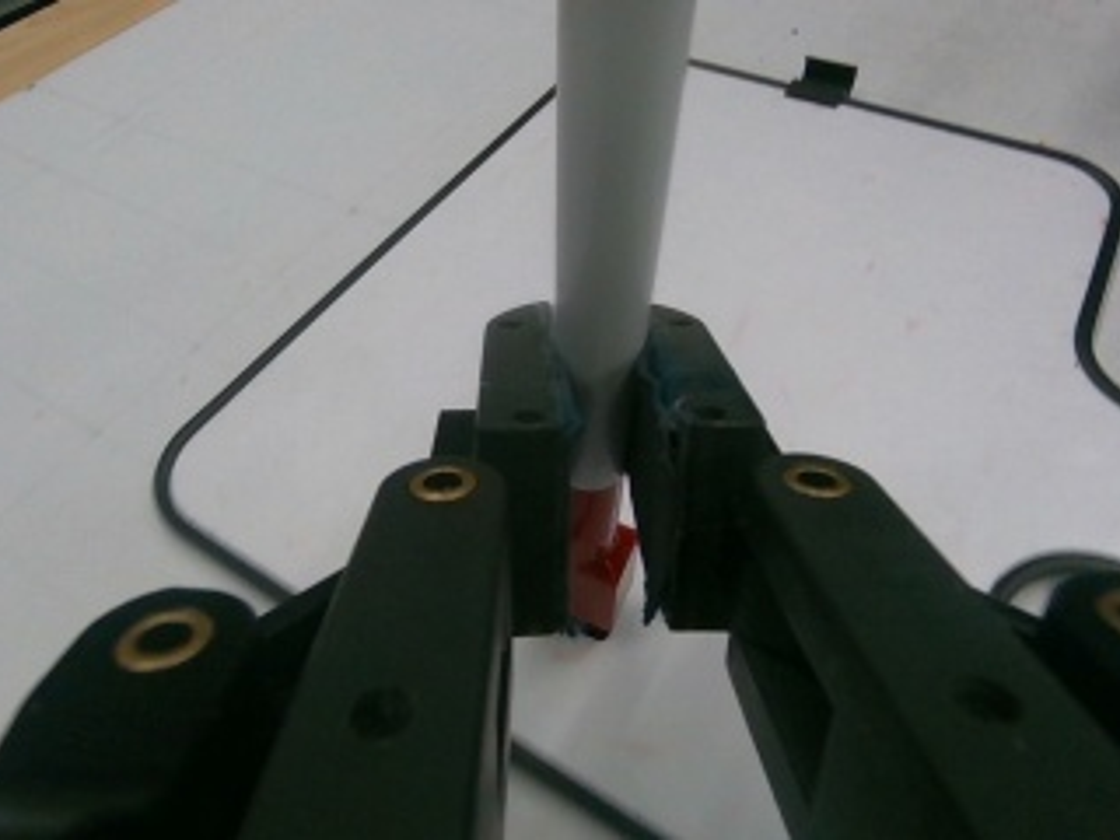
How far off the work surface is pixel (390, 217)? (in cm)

About 0.0cm.

